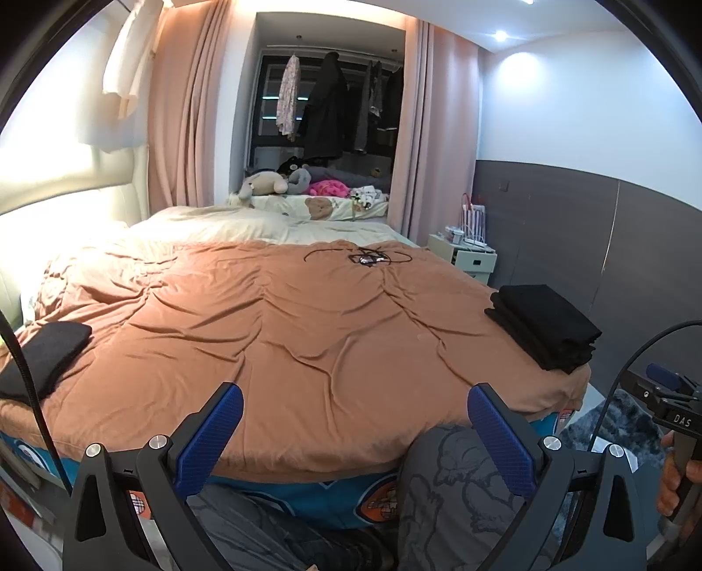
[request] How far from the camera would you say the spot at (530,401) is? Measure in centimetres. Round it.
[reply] I'd say 44 cm.
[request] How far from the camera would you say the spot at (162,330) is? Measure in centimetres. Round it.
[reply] I'd say 49 cm.
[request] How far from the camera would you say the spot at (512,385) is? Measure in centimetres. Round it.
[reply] I'd say 46 cm.
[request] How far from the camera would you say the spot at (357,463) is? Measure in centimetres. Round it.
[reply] I'd say 33 cm.
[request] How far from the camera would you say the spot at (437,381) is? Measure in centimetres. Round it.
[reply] I'd say 46 cm.
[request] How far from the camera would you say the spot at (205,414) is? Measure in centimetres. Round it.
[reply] I'd say 8 cm.
